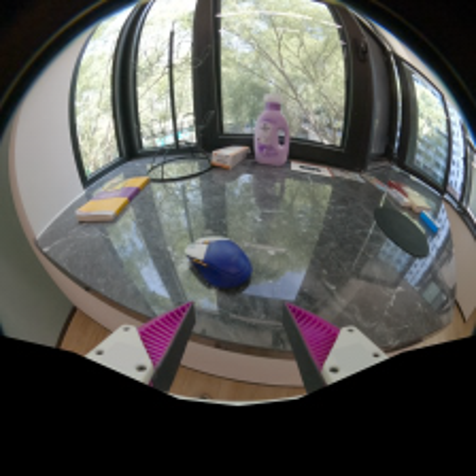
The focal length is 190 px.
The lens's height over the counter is 0.213 m.
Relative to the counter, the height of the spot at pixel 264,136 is 0.110 m.
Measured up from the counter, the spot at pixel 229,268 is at 0.028 m.
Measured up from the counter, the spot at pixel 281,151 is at 0.059 m.
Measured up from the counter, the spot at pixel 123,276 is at 0.000 m.
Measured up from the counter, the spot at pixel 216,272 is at 0.023 m.
